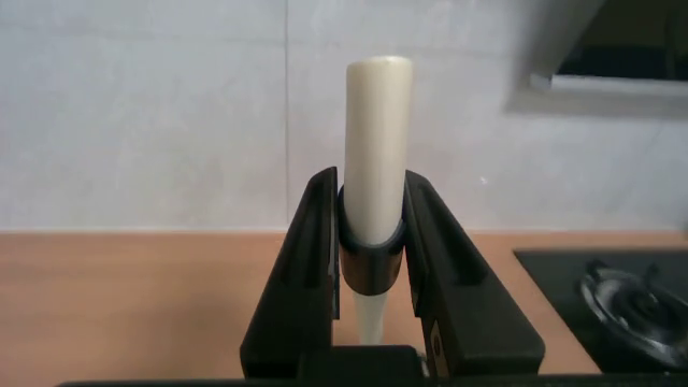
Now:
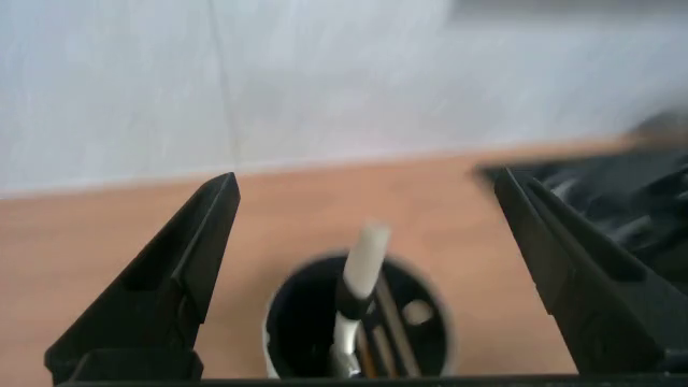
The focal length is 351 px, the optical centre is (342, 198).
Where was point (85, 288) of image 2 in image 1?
[143, 334]
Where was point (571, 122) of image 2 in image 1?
[625, 213]
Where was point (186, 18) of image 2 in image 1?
[265, 99]
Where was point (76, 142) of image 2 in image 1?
[153, 192]
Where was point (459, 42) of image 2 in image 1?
[512, 133]
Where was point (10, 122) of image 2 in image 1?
[105, 171]
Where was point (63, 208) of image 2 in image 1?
[133, 251]
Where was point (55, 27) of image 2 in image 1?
[158, 100]
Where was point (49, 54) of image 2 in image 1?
[149, 120]
